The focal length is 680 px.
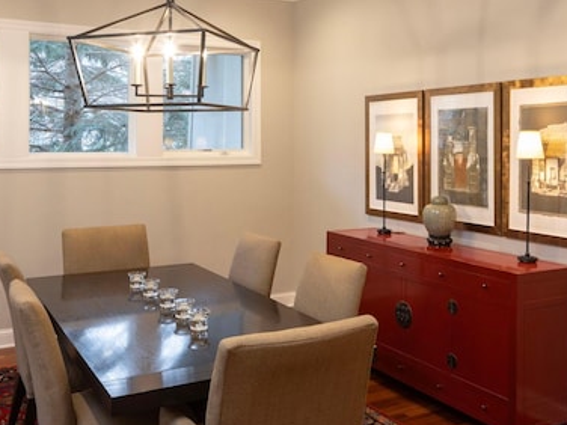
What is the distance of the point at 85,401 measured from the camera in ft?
8.77

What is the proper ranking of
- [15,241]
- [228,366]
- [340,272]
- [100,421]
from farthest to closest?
[15,241]
[340,272]
[100,421]
[228,366]

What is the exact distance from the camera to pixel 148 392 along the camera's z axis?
2130 millimetres

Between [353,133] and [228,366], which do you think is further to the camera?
[353,133]

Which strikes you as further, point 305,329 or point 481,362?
point 481,362

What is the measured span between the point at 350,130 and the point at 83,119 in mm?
2081

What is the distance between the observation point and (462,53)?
415cm

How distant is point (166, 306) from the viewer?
304 centimetres

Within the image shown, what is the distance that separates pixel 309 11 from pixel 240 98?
99 cm

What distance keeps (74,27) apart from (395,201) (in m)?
2.73

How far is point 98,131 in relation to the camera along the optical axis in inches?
215

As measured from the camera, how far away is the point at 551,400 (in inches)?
131

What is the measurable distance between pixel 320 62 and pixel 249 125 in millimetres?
829

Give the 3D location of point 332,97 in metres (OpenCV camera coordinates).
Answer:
(0.40, -0.94, 5.55)

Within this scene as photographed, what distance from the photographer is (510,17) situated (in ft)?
12.4

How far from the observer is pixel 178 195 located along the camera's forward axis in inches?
223

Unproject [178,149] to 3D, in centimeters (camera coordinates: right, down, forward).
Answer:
(-87, -52, 574)

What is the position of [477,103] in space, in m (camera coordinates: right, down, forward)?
(1.15, -0.65, 4.00)

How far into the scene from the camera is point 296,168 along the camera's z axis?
6.12 m

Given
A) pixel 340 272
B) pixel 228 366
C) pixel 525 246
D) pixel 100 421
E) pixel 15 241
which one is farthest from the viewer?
pixel 15 241

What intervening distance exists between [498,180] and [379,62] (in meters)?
1.52

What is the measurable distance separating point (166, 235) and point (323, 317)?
9.07 ft

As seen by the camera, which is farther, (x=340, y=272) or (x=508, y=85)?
(x=508, y=85)
